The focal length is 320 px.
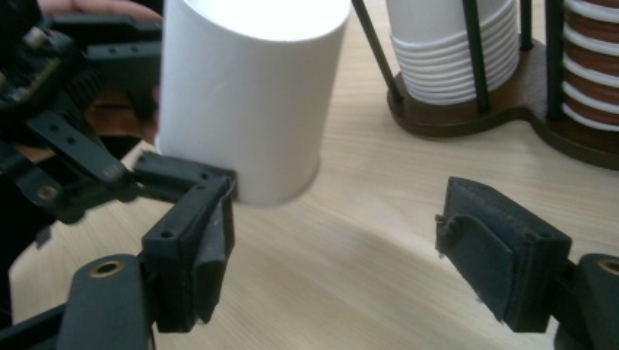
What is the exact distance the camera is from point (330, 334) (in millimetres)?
163

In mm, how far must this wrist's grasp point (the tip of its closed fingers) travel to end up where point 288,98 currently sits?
39

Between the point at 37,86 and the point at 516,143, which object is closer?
the point at 37,86

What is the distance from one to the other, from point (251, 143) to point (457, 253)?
0.271ft

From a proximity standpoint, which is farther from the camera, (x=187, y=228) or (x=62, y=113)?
(x=62, y=113)

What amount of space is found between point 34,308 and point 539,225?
0.425 meters

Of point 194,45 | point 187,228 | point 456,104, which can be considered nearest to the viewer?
point 187,228

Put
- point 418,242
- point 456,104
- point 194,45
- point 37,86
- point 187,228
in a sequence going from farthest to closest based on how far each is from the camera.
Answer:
1. point 456,104
2. point 418,242
3. point 37,86
4. point 194,45
5. point 187,228

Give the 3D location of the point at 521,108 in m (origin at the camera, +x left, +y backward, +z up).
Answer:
(-0.127, -0.187, 0.040)

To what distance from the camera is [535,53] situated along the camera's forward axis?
0.209 meters

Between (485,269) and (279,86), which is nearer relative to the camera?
(485,269)

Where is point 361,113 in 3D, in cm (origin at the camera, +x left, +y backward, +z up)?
(-4.6, -27.7, 5.4)

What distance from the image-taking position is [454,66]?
192mm

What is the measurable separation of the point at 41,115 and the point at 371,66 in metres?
0.274

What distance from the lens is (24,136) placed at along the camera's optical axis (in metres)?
0.137

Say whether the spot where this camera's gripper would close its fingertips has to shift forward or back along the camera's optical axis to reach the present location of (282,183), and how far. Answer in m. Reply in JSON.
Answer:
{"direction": "forward", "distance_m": 0.031}

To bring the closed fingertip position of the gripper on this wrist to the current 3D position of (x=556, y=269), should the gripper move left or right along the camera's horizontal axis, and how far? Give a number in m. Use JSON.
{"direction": "right", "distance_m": 0.040}

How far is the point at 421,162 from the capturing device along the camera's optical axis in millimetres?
210

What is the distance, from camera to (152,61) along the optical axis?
162 millimetres

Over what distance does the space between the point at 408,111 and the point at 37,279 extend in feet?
1.400

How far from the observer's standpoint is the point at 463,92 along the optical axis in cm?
20.4

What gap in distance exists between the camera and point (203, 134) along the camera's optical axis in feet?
0.418

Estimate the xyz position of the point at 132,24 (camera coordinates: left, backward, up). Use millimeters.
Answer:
(94, -168, 81)

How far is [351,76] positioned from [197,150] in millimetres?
234

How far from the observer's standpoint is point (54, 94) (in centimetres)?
14.5

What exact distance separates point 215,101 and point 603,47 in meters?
0.152

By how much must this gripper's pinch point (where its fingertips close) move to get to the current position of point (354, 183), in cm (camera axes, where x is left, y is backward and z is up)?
(-2.3, -11.4, 0.1)
